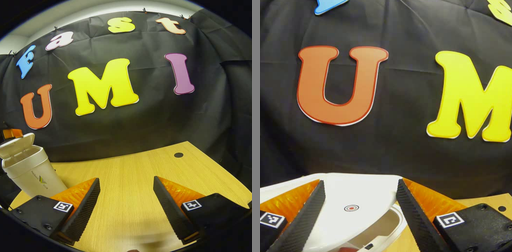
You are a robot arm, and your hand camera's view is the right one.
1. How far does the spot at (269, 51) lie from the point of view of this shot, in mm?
372 millimeters
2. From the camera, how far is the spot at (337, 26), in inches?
15.2 inches
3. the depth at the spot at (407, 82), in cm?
42.9 centimeters
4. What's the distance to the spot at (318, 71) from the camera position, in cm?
41.3 centimeters
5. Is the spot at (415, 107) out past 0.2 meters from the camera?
yes
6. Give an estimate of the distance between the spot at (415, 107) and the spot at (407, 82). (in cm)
8.5 centimeters
